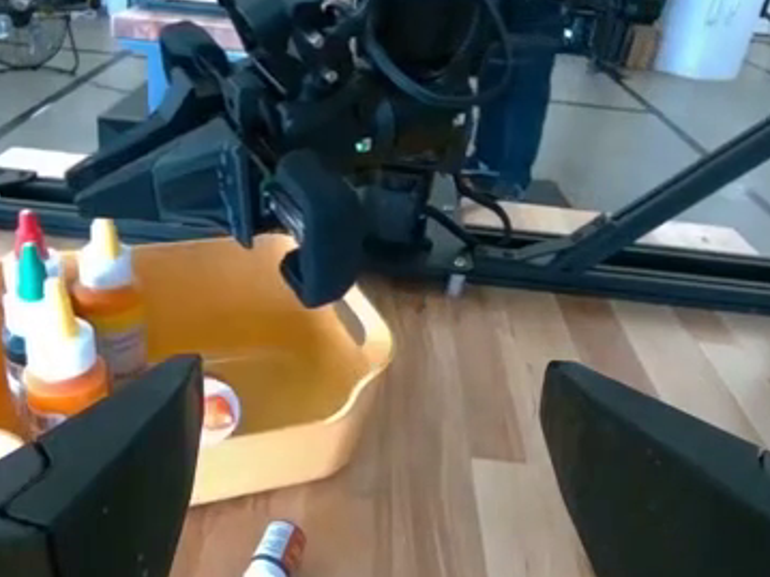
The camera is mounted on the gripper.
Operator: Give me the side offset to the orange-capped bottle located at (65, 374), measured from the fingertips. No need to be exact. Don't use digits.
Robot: left by twelve centimetres
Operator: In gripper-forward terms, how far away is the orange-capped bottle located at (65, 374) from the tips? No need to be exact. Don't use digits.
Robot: sixteen centimetres
